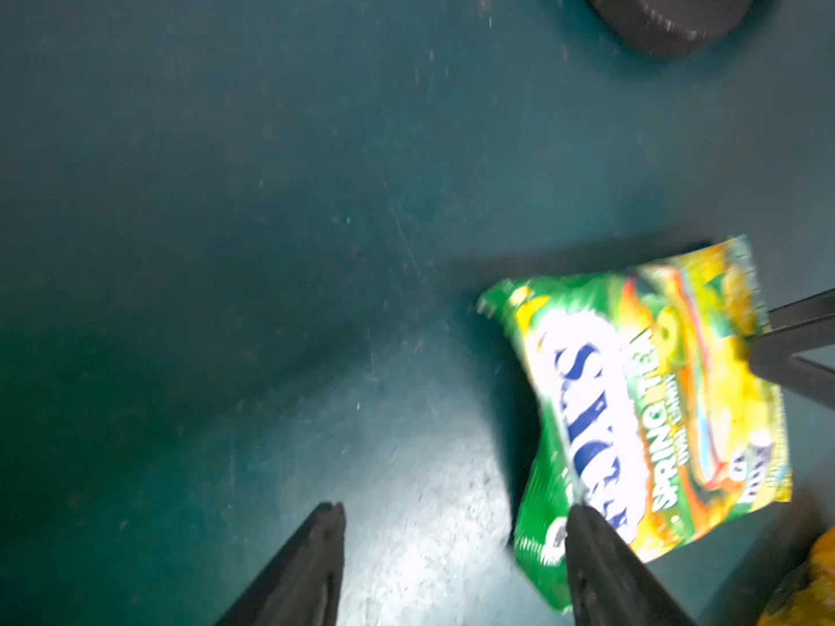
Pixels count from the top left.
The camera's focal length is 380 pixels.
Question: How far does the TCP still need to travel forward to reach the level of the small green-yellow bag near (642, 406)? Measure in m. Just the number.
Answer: 0.055

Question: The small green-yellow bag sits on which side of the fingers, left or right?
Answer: right

